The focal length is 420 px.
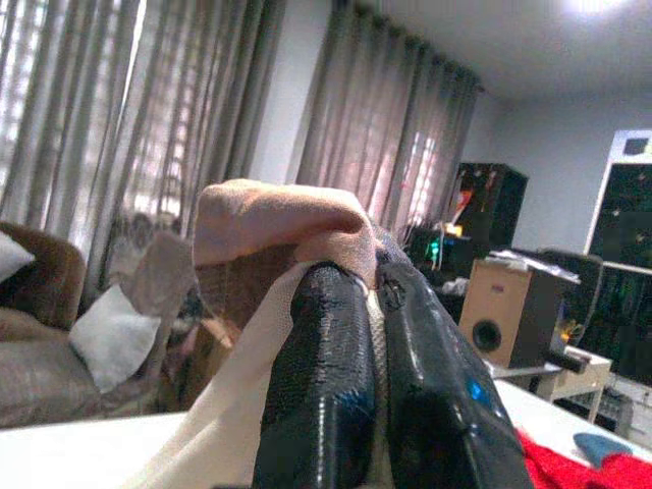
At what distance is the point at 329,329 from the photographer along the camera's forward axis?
65 mm

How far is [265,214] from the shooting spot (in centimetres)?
10.0

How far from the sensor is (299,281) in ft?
0.317

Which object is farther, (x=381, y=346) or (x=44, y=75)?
(x=44, y=75)

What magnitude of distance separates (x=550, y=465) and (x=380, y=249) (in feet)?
2.522

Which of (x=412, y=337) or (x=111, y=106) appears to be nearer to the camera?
(x=412, y=337)

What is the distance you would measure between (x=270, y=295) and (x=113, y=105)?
1.959m

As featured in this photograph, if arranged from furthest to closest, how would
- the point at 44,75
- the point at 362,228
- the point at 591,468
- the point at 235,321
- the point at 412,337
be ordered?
the point at 44,75 → the point at 591,468 → the point at 235,321 → the point at 362,228 → the point at 412,337

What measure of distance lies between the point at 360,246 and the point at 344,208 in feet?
0.033

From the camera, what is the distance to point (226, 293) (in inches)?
4.89

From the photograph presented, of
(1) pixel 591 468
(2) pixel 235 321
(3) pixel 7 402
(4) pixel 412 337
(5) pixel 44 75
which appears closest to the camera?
(4) pixel 412 337

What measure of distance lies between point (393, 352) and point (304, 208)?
0.043 metres

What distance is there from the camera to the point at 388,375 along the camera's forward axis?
0.066 meters

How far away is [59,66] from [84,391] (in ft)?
4.172

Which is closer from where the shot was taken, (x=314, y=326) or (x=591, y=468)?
(x=314, y=326)

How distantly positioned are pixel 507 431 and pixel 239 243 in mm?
74

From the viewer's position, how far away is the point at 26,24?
60.04 inches

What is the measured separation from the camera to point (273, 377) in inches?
2.58

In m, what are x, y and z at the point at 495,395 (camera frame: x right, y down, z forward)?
(0.025, 0.023, 0.063)

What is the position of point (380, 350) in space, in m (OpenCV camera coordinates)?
(0.008, 0.018, 0.070)

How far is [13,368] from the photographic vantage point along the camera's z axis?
1.098 metres

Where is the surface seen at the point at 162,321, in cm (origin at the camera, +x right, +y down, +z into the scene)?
(-51.5, 22.8, 124.5)

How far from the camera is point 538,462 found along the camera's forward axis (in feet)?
2.261
